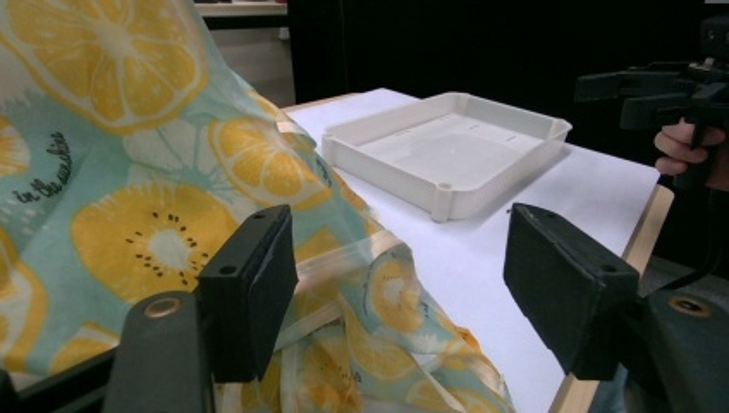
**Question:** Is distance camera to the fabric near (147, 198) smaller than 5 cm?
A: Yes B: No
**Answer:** B

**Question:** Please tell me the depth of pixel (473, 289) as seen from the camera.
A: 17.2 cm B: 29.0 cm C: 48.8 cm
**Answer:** B

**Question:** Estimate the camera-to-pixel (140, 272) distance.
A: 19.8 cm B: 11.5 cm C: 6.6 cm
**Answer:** B

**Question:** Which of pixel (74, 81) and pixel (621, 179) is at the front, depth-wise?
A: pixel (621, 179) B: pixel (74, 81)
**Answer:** B

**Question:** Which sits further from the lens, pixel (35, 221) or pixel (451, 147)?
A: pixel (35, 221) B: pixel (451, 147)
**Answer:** B

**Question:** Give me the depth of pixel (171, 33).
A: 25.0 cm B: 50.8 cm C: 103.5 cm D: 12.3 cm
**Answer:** D

